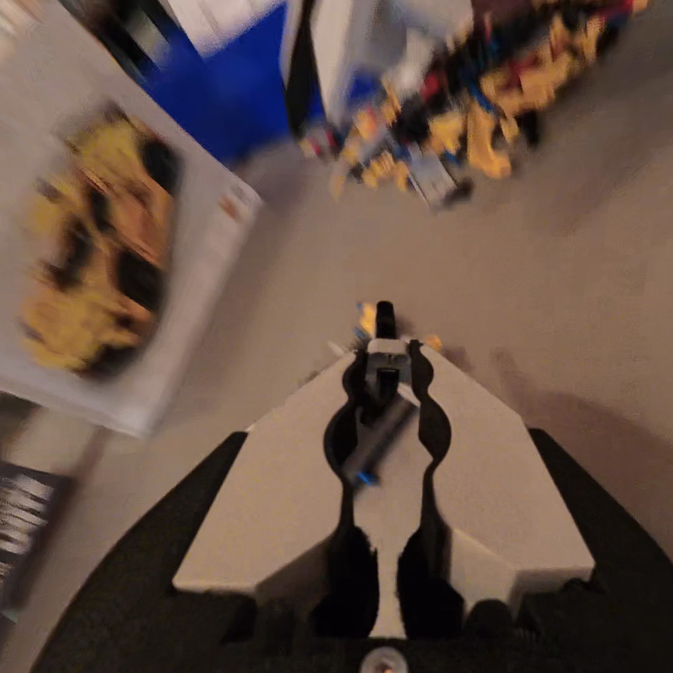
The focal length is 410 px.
Estimate how far from the lens the blue box at pixel (222, 74) is. (in millimetres)
461 mm.
Estimate how far from the lens the dark grey rod at pixel (377, 439) is. (in millimetres)
208 mm.
Estimate how far from the lens the surface at (435, 222) is. (in millimetres)
282 mm.
Estimate how far from the lens the surface at (221, 549) is. (in millimetres)
68 mm.
